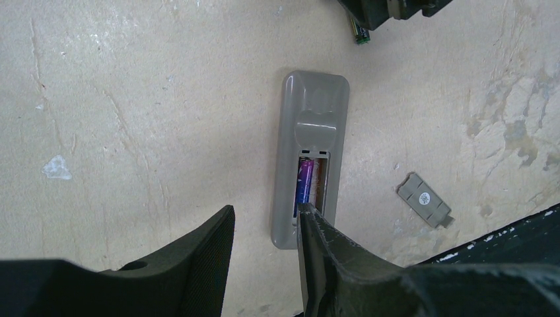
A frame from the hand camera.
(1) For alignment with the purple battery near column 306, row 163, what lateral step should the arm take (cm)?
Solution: Close to 2.4 cm right.
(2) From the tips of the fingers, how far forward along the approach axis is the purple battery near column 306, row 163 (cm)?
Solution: It's 5.3 cm.
